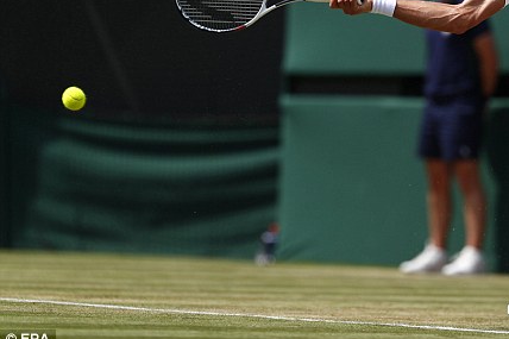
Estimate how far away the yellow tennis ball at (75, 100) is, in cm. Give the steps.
Edges: (61, 98), (86, 98)
Actual span ≈ 13.1 cm
Span in the image = 86 - 61 = 25 px
Focal length ≈ 3380 px
Distance = focal length * actual span / span in the image = 3380 * 13.1 / 25 = 1771.1 cm
